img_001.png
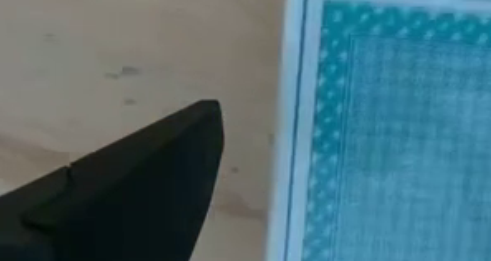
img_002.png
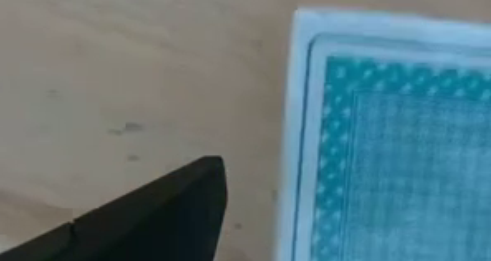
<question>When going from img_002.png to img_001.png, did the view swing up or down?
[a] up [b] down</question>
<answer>[b] down</answer>
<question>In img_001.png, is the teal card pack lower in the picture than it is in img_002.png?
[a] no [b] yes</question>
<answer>[a] no</answer>
